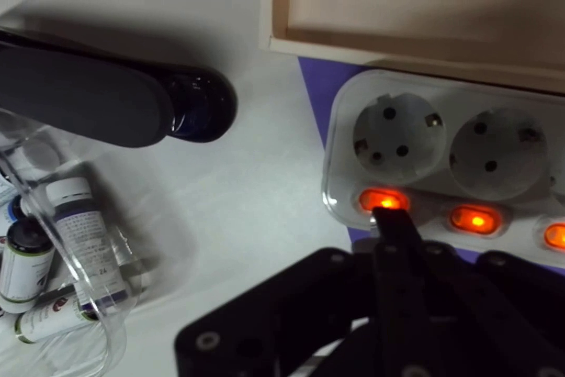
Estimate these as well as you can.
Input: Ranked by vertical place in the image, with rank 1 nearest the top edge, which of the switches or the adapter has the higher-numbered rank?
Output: the switches
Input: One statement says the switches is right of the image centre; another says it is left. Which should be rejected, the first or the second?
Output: the second
